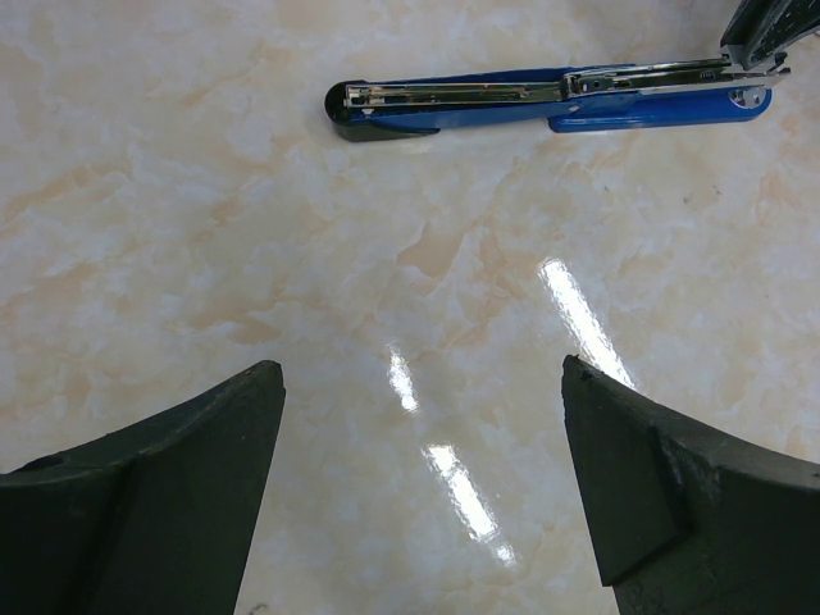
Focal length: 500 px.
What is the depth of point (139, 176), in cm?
28.8
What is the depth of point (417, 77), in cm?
31.2
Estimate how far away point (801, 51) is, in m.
0.342
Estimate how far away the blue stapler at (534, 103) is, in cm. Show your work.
True size ≈ 24.9 cm
Edges: (353, 140), (784, 52)
Size in pixels = √((784 − 353)² + (140 − 52)²) = 440 px
Depth = focal length × true size ÷ size in pixels = 500 × 24.9 ÷ 440 = 28.3 cm
